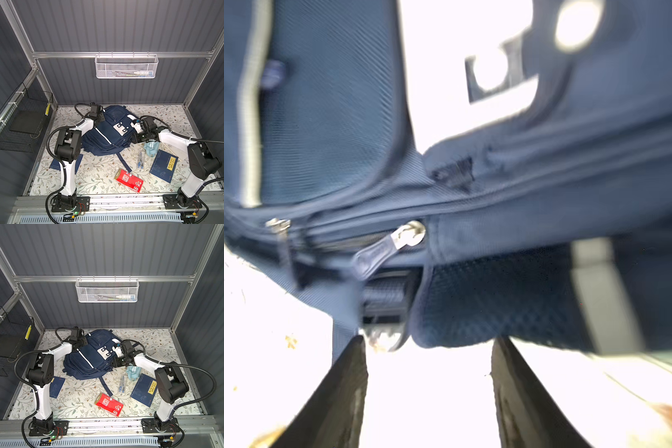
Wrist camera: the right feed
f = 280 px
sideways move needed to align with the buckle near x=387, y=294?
left 20 mm
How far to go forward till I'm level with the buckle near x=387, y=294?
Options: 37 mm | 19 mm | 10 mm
37 mm
